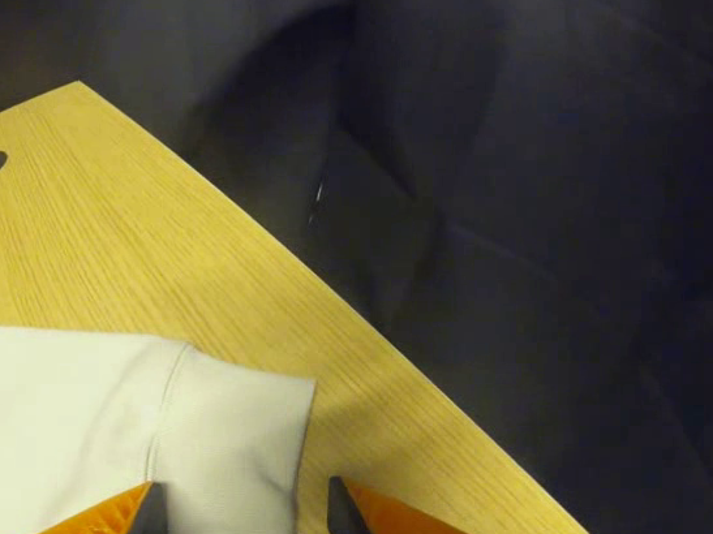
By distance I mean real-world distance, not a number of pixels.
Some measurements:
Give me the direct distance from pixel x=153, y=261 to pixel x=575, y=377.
Roughly 48.6 cm in a straight line.
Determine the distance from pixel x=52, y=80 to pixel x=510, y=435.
That's roughly 81.8 cm.
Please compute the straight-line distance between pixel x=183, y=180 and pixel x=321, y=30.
Around 40.4 cm.
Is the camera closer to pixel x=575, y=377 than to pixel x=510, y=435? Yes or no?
Yes.
